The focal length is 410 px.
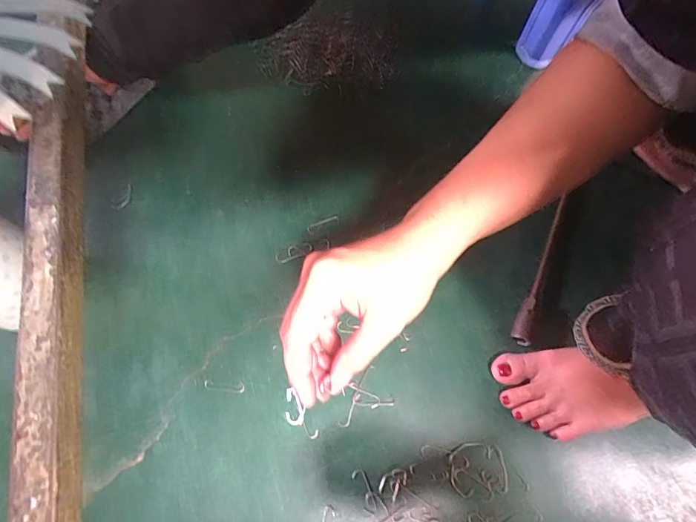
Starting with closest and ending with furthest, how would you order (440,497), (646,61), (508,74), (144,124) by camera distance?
1. (646,61)
2. (440,497)
3. (144,124)
4. (508,74)

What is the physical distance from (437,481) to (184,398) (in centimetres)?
27.2

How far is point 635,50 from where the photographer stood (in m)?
0.257

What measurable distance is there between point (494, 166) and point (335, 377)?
168 millimetres

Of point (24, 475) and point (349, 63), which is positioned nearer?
point (24, 475)

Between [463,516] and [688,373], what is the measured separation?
0.987 ft

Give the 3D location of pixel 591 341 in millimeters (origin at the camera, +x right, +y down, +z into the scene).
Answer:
(215, 71, 364)

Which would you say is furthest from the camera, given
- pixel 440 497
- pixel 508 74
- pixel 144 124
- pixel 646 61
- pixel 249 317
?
pixel 508 74

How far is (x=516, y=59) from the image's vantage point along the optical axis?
61.1 centimetres

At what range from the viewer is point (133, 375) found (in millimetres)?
438

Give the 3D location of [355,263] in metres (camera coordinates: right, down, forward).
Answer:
(0.004, 0.001, 0.232)

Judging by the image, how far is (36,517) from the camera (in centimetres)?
25.4

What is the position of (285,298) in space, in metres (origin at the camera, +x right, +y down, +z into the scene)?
(-0.071, 0.042, 0.467)

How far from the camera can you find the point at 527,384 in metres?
0.430

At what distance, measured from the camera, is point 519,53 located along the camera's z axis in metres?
0.608

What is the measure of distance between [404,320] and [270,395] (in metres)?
0.249

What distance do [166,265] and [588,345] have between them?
1.479 feet

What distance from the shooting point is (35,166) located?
339mm

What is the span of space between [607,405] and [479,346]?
13.0 cm

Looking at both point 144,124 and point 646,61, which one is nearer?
point 646,61

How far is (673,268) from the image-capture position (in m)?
0.174

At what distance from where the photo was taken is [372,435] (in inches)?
16.64
